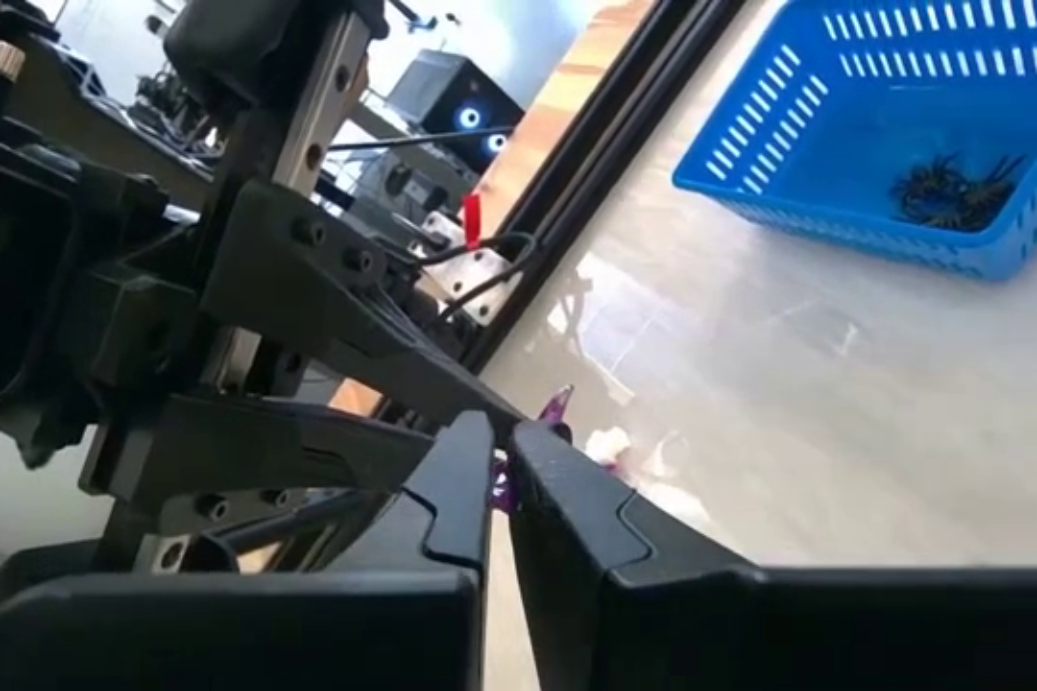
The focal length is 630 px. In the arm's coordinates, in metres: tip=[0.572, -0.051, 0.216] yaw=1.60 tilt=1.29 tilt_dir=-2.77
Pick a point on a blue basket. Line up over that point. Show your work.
Blue basket: at (884, 85)
Where the gripper would land: (962, 679)
Gap right in the image ~ 0.101 m, after correcting for the viewing angle (in raw pixels, the point is left of the landing spot)
Gap up in the image ~ 0.249 m
Image right, in the arm's axes = (cos(yaw), sin(yaw)) = (cos(1.60), sin(1.60)) = (-0.029, 1.000)
Image up, in the arm's axes = (-sin(yaw), cos(yaw)) = (-1.000, -0.029)
Move = gap right * image right + gap up * image up = 0.101 * (-0.029, 1.000) + 0.249 * (-1.000, -0.029) = (-0.252, 0.094) m
Goal = tip + move = (0.572, -0.051) + (-0.252, 0.094) = (0.320, 0.043) m
Length of the move = sqrt((-0.252)**2 + 0.094**2) = 0.269 m
Lined up before the move (within 0.02 m)? 0.269 >= 0.02, so no
